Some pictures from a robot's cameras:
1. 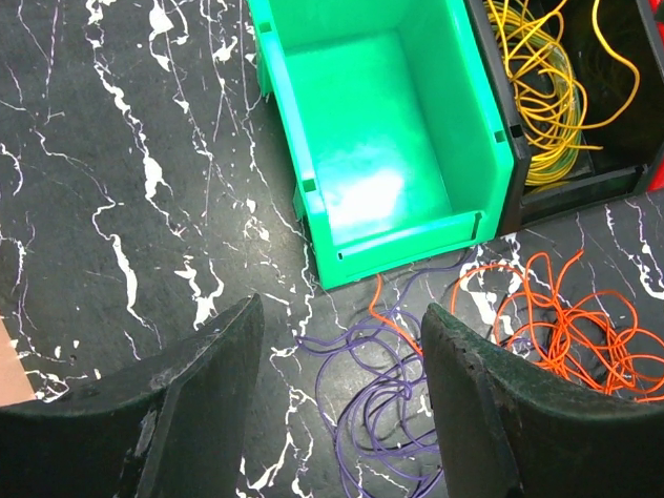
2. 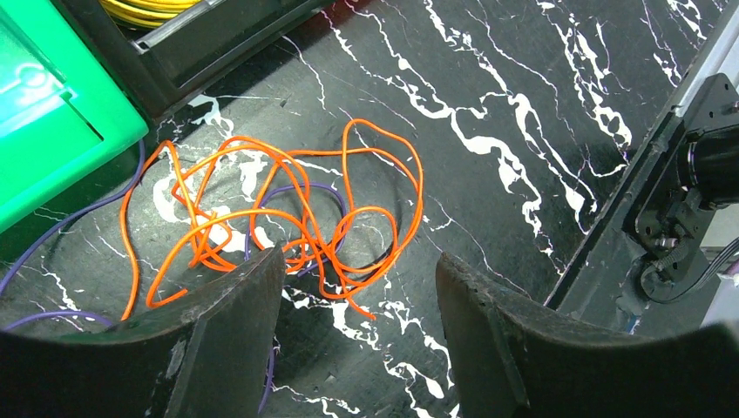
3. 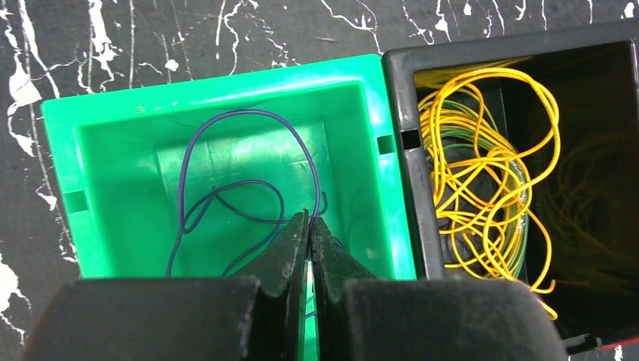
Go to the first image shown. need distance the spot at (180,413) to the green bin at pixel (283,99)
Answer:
approx 19.4 centimetres
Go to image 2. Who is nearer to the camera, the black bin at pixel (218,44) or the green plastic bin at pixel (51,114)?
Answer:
The green plastic bin, I think.
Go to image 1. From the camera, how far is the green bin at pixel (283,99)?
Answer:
Roughly 24.1 centimetres from the viewpoint.
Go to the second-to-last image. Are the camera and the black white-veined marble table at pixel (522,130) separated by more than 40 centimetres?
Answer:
No.
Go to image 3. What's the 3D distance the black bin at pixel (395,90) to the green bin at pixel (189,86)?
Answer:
About 7.5 centimetres apart.
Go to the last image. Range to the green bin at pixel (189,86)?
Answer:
11.3 centimetres from the camera.
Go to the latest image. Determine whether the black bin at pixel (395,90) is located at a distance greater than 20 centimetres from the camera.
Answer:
No.
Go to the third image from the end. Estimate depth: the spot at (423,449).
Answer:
Somewhere near 31.1 centimetres.
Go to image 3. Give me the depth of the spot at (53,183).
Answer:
Approximately 18.1 centimetres.
